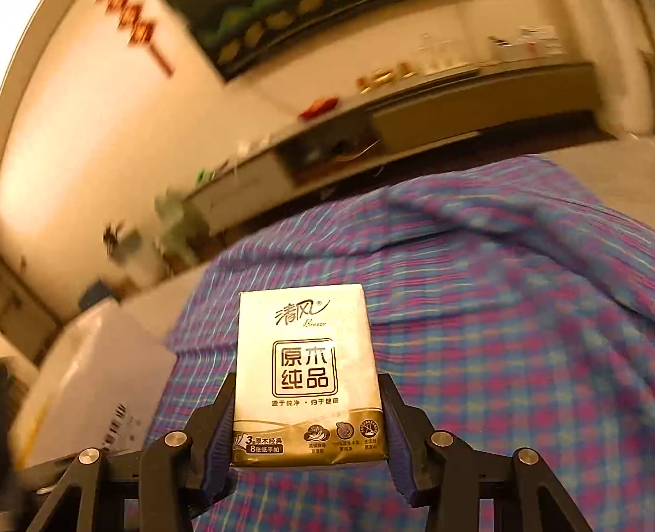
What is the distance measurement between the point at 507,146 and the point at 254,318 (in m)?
1.64

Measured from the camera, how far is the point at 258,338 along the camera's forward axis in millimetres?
113

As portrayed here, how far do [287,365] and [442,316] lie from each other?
0.501 ft

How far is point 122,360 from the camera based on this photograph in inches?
10.99

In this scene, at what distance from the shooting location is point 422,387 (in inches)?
7.32

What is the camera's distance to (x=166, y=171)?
182.9 cm

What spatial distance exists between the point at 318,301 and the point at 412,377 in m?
0.11

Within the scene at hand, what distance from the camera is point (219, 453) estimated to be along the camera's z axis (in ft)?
0.24

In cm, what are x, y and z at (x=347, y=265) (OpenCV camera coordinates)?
(2.1, -0.1, 33.2)

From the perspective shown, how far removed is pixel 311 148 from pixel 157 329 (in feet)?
4.44

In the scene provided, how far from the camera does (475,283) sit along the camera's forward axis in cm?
22.6

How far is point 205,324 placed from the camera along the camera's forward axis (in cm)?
38.3

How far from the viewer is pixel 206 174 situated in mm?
1703

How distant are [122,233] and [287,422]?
263.5 centimetres

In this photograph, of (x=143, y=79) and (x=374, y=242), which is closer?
(x=374, y=242)

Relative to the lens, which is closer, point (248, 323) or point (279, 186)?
point (248, 323)

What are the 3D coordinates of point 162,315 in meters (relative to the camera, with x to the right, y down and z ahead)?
(-0.300, 0.085, 0.494)

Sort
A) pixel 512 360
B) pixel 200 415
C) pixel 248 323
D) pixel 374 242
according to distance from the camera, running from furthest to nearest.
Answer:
1. pixel 374 242
2. pixel 512 360
3. pixel 248 323
4. pixel 200 415

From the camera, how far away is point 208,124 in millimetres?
1609

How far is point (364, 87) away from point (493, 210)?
144.5 centimetres

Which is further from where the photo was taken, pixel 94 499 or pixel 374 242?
pixel 374 242

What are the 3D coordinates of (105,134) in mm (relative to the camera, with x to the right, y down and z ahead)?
(-1576, -1028, 1645)

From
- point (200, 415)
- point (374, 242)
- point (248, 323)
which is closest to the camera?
point (200, 415)
